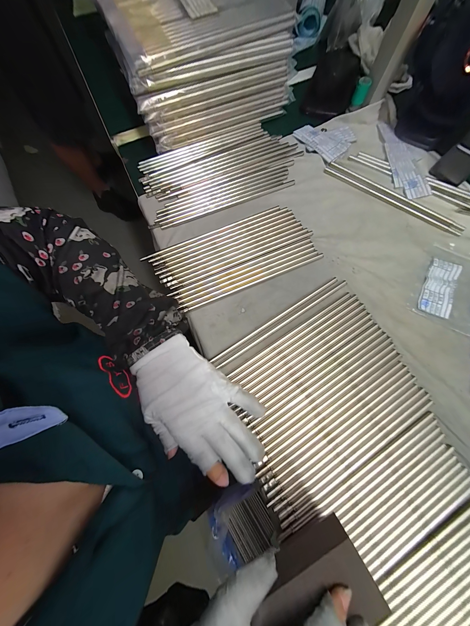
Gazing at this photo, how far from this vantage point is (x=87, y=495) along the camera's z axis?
16.9cm

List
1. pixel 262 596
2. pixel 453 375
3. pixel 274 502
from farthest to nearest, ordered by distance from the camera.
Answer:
pixel 453 375, pixel 274 502, pixel 262 596

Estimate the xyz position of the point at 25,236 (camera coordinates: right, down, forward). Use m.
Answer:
(-0.191, -0.070, 0.196)

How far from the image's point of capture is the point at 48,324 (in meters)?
0.203

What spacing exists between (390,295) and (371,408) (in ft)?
0.539

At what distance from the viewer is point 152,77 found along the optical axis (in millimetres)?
297

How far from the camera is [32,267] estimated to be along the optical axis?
0.641 feet

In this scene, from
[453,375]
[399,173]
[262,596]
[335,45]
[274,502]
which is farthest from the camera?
[335,45]

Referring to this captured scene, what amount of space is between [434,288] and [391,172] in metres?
0.216

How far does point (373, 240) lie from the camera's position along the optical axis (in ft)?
1.114

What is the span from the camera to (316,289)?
316mm

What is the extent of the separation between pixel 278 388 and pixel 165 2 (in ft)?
1.845

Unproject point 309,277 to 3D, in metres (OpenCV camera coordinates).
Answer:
(0.112, -0.054, 0.323)

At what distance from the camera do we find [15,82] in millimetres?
823

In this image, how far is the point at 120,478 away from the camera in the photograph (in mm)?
169

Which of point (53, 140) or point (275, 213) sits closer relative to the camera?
point (275, 213)

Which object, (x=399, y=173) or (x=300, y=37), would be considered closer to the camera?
(x=399, y=173)

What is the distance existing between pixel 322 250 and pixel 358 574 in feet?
1.133

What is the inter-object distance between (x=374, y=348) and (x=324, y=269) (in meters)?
0.130

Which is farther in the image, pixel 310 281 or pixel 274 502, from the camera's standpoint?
pixel 310 281

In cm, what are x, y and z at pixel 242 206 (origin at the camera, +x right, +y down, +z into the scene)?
(1.2, -17.8, 36.0)

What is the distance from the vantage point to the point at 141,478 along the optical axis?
0.598ft

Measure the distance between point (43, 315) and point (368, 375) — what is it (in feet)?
1.221
